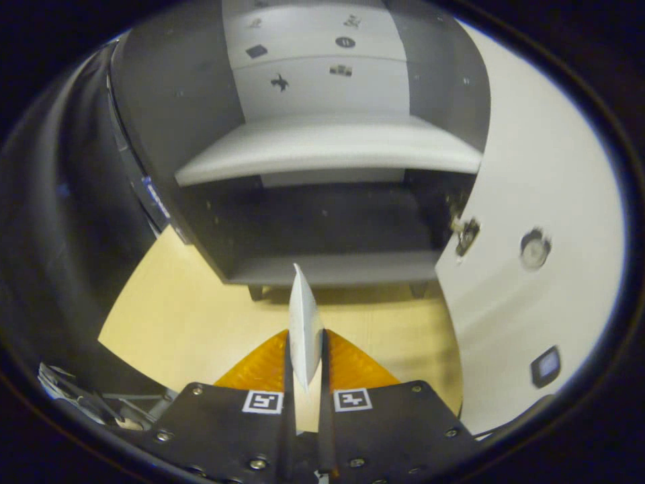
For this image, is the tabletop @ (175, 323) less than 600mm away from the camera? (yes/no)

yes

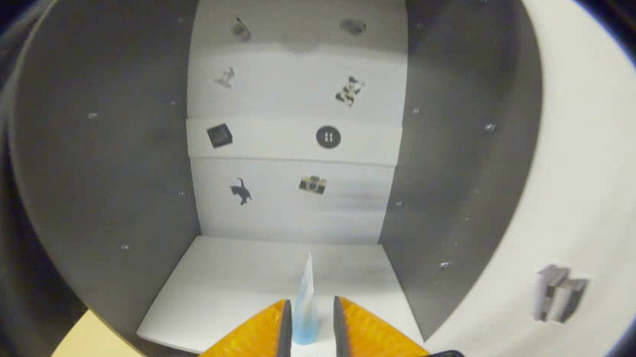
For this image, is the spot at (446, 122) less than 100mm away from the camera? (yes/no)

no

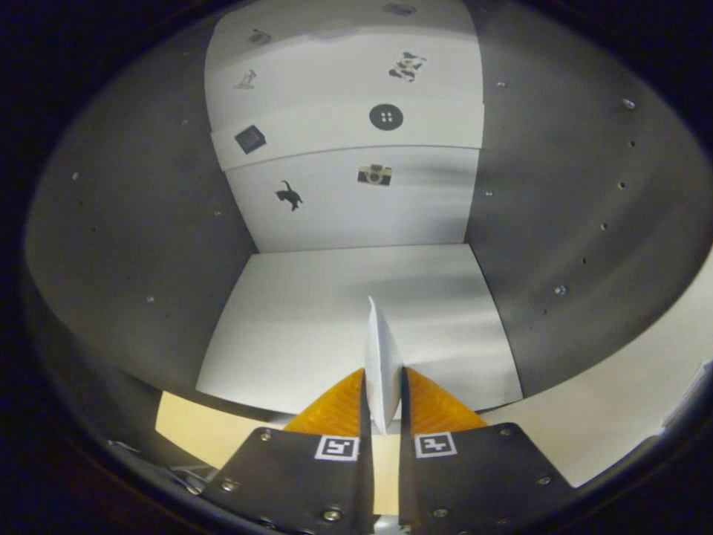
For this image, is the white floor @ (321, 311) less than 440mm away from the camera? (yes/no)

yes

